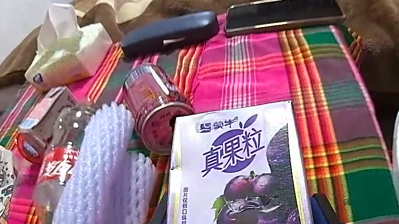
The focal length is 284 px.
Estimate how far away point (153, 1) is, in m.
0.587
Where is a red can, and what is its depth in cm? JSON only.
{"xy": [151, 105], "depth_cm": 20.4}
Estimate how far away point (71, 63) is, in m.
0.352
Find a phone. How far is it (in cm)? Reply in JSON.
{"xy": [285, 14], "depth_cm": 34.3}
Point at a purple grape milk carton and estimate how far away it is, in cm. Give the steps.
Location: (239, 174)
Edges: (168, 201), (306, 191)
Apparent size = sqrt((306 - 168)^2 + (201 - 191)^2) = 138 px
Physical size: about 4.8 cm
Depth = focal length * physical size / apparent size = 284 * 4.8 / 138 = 9.9 cm
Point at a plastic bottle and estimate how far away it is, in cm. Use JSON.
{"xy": [57, 169], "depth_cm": 16.9}
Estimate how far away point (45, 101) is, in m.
0.261
